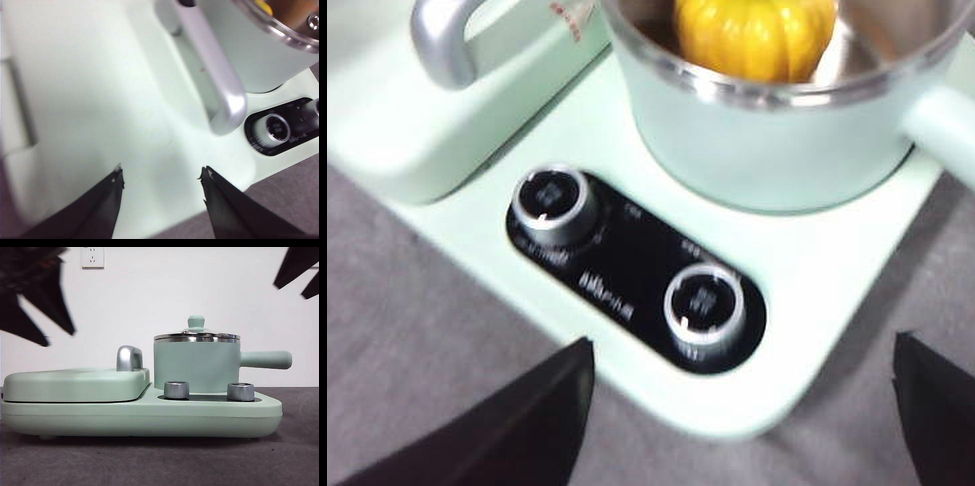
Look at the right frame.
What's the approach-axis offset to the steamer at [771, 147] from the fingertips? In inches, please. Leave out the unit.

4.9

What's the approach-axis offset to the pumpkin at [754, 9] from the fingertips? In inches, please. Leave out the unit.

7.5

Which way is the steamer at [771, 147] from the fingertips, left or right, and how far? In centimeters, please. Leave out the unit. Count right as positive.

+1.1

